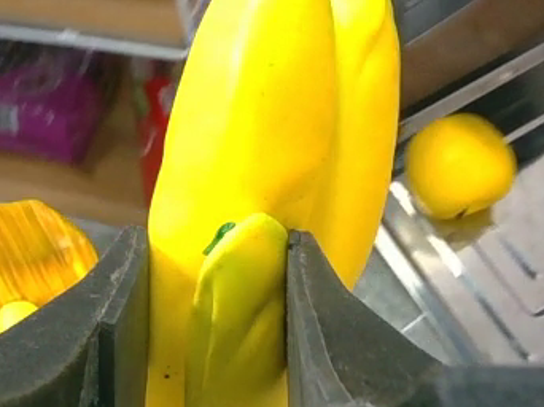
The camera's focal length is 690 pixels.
Query: Now find how far the lemon at x=458, y=164 is from the bananas at x=280, y=131. Answer in centimeters. Number only.
Result: 38.8
Query: check: width of the lemon at x=458, y=164 < 20 centimeters?
Result: yes
Query: The lemon at x=458, y=164 or the bananas at x=280, y=131: which one is farther away from the camera?
Result: lemon
